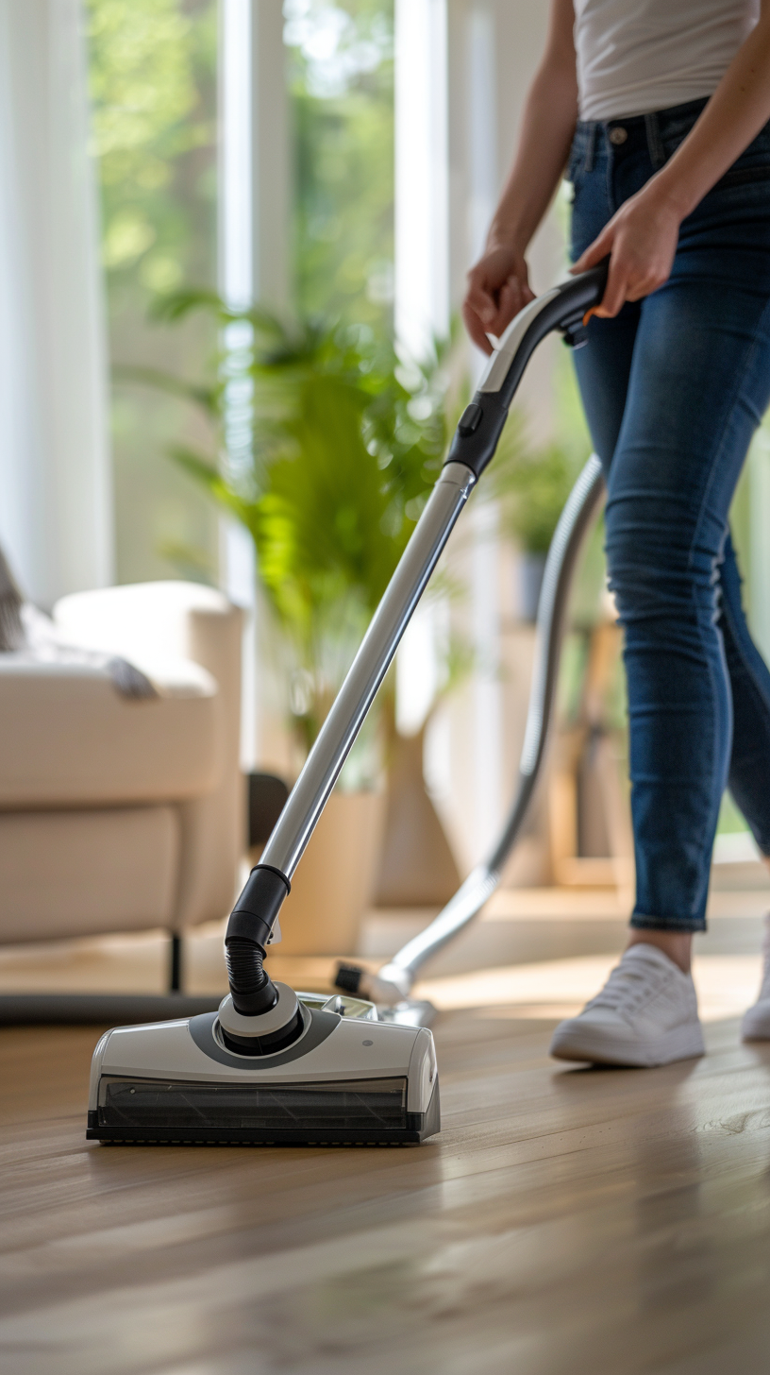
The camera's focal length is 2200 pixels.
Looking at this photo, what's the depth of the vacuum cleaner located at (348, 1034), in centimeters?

193.7

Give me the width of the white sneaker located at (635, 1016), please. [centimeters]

10.8

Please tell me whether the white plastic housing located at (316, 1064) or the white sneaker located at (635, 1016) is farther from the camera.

white sneaker

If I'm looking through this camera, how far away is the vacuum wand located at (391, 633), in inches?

81.4

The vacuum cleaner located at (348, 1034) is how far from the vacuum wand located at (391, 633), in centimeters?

38.1

